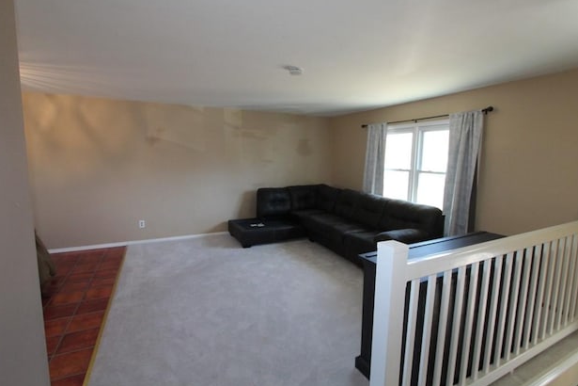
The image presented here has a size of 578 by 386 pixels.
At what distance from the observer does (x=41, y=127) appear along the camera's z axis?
377cm

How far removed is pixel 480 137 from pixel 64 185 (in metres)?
5.47

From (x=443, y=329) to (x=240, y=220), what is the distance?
12.5 ft

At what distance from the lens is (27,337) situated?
2.51 feet

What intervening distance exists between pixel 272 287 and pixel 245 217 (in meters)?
2.32

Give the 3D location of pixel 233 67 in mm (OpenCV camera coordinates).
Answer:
(-503, -1134, 2497)

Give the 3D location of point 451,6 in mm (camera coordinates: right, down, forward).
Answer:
(863, -990, 1455)

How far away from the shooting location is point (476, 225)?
10.7ft

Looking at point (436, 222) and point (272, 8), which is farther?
point (436, 222)

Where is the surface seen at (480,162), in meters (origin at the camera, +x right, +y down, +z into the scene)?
(2.20, -0.35, 3.16)

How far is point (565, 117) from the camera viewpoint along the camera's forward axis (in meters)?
2.48

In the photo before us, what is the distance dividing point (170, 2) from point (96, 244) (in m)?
4.02

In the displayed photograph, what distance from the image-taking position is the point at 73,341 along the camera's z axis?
2178 mm

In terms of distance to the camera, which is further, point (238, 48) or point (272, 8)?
point (238, 48)

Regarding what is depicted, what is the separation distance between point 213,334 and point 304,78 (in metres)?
2.53

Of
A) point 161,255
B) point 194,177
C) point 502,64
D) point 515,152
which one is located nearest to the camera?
point 502,64

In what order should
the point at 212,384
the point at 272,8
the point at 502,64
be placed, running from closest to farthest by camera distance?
the point at 272,8 → the point at 212,384 → the point at 502,64

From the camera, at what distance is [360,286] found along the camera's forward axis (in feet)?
10.1

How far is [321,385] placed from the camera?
1.79 m

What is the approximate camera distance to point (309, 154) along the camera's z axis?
573 centimetres

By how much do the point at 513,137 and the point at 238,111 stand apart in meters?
3.95

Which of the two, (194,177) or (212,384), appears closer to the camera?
(212,384)

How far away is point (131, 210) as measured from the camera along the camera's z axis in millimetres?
4377
